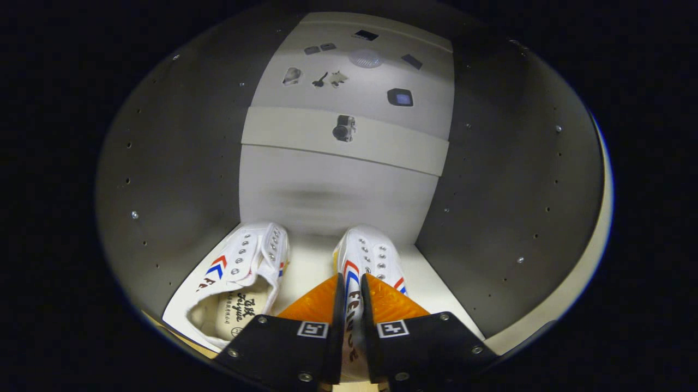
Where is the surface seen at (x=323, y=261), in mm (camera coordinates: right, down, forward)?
(-45, 99, 248)

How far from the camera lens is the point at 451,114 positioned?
9.80 inches

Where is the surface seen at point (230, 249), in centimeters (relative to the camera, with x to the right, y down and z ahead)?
(-13.3, 5.8, 15.5)

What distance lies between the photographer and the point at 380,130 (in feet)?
0.83

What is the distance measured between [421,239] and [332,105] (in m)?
0.30

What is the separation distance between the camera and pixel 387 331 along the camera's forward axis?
0.197 ft

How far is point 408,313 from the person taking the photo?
8.1 cm

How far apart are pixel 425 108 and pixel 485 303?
1.106ft

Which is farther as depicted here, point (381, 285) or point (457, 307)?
point (457, 307)

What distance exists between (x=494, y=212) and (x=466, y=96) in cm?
22.7

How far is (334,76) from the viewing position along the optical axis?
8.49 inches

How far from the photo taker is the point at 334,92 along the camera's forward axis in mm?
226

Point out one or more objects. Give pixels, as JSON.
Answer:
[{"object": "open shoe cabinet", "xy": [180, 179]}]

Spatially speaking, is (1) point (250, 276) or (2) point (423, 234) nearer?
(1) point (250, 276)

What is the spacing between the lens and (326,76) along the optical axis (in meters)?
0.21

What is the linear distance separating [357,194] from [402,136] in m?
0.13

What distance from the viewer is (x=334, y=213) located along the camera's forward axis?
293 mm

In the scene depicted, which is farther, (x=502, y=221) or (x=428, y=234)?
(x=428, y=234)
